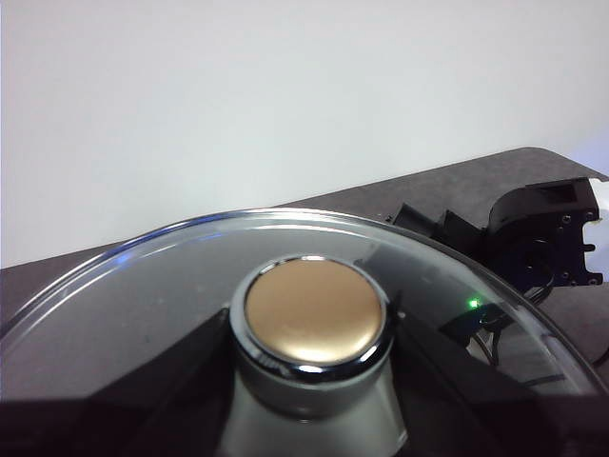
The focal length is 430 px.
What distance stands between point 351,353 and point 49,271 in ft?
2.740

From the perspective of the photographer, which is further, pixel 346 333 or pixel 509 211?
pixel 509 211

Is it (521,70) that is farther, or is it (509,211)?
(521,70)

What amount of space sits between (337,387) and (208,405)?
0.030 meters

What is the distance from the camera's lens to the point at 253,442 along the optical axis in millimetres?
113

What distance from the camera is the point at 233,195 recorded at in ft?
2.950

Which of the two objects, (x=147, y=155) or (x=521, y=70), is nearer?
(x=147, y=155)

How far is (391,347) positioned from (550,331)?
0.084 metres

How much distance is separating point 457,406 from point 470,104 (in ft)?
3.436

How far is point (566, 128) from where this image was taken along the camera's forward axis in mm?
1184

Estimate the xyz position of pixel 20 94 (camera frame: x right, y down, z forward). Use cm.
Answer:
(-43.8, -20.2, 65.1)

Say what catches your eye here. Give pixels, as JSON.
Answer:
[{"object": "glass lid", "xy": [152, 285]}]

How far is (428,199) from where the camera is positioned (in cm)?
94.2

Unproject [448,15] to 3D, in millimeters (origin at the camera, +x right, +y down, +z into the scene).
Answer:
(272, -425, 865)

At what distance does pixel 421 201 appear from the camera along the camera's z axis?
0.939 metres

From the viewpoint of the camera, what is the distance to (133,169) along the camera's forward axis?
78.5 cm

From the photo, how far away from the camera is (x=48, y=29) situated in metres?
0.622

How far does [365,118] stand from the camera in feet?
3.037
